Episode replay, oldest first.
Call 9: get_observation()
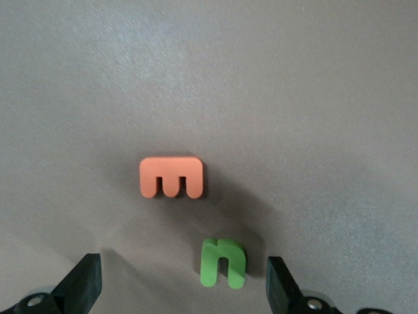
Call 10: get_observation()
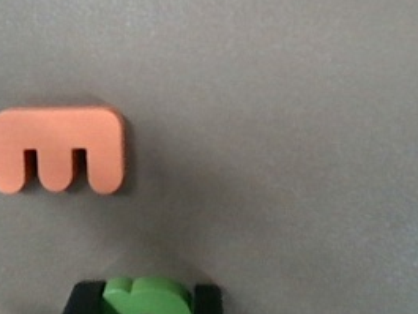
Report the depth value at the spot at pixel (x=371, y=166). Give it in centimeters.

15.5

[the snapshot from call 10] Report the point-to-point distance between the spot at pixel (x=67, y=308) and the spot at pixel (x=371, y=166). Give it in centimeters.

8.2

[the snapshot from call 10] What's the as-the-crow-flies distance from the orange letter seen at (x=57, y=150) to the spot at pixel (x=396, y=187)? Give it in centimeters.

8.4

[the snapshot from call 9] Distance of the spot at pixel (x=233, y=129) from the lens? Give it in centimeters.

14.5

